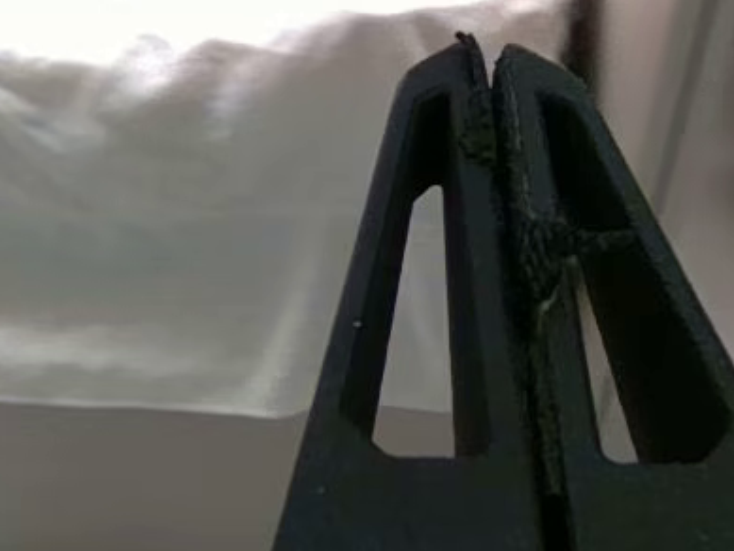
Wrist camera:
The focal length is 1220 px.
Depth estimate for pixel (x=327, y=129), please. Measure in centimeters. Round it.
77 cm
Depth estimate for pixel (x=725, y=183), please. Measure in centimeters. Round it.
94 cm
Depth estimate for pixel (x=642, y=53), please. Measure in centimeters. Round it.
64 cm
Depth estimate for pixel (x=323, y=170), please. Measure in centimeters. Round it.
79 cm
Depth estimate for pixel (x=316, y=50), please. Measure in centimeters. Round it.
75 cm
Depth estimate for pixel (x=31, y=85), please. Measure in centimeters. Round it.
79 cm
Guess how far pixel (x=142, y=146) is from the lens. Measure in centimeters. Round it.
80 cm
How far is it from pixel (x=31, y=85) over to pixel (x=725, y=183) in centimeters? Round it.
51 cm
